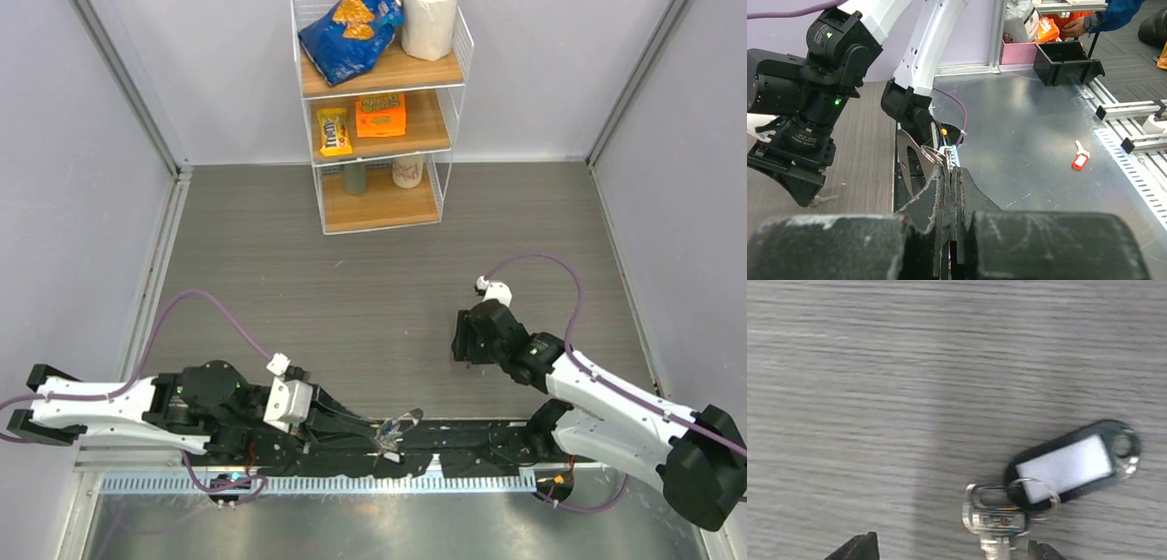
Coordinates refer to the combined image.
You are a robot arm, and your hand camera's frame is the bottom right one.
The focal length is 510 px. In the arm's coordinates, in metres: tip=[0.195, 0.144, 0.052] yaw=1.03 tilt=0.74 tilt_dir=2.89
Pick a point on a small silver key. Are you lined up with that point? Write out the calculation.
Small silver key: pixel (996, 549)
Going straight down, the gripper lands at: (978, 525)
Offset right in the picture ~ 0.007 m
Offset up in the picture ~ -0.009 m
Picture right, in the arm's axes = (cos(yaw), sin(yaw)) = (cos(1.03), sin(1.03)) = (0.515, 0.857)
Picture up, in the arm's axes = (-sin(yaw), cos(yaw)) = (-0.857, 0.515)
Move = offset right * picture right + offset up * picture up = 0.007 * (0.515, 0.857) + (-0.009) * (-0.857, 0.515) = (0.011, 0.001) m
Target = tip + move = (0.195, 0.144) + (0.011, 0.001) = (0.206, 0.145) m
Length of the move = sqrt(0.011**2 + 0.001**2) = 0.011 m
Lined up (within 0.02 m)? 0.011 < 0.02, so yes
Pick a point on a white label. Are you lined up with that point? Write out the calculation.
White label: pixel (1073, 462)
Going straight down, the gripper lands at: (978, 525)
Offset right in the picture ~ 0.033 m
Offset up in the picture ~ 0.025 m
Picture right, in the arm's axes = (cos(yaw), sin(yaw)) = (cos(1.03), sin(1.03)) = (0.515, 0.857)
Picture up, in the arm's axes = (-sin(yaw), cos(yaw)) = (-0.857, 0.515)
Move = offset right * picture right + offset up * picture up = 0.033 * (0.515, 0.857) + 0.025 * (-0.857, 0.515) = (-0.004, 0.041) m
Target = tip + move = (0.195, 0.144) + (-0.004, 0.041) = (0.191, 0.185) m
Length of the move = sqrt((-0.004)**2 + 0.041**2) = 0.041 m
Lined up (within 0.02 m)? 0.041 >= 0.02, so no
